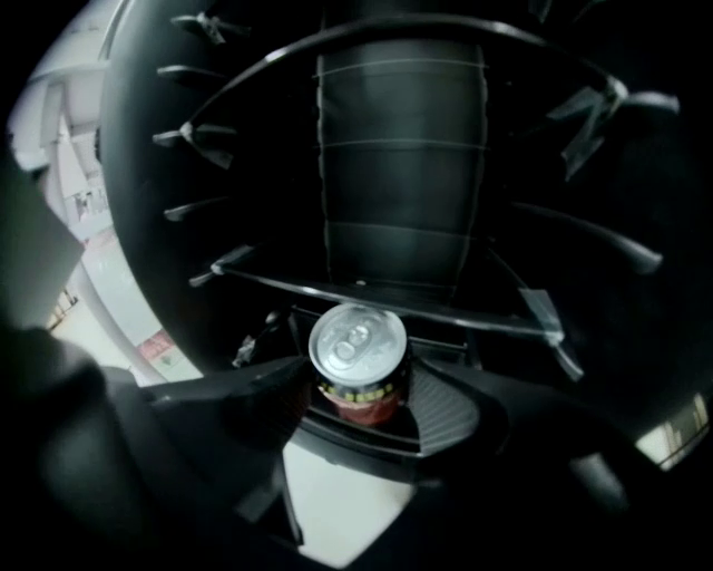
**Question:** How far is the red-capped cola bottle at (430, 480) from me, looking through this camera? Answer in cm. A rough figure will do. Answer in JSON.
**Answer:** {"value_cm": null}

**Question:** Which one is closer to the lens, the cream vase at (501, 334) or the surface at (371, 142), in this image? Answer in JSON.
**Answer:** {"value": null}

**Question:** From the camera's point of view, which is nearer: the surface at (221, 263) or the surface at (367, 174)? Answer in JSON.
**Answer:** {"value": "surface at (221, 263)"}

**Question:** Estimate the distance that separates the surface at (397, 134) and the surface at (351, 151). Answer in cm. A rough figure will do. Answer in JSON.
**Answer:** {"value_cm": 8}

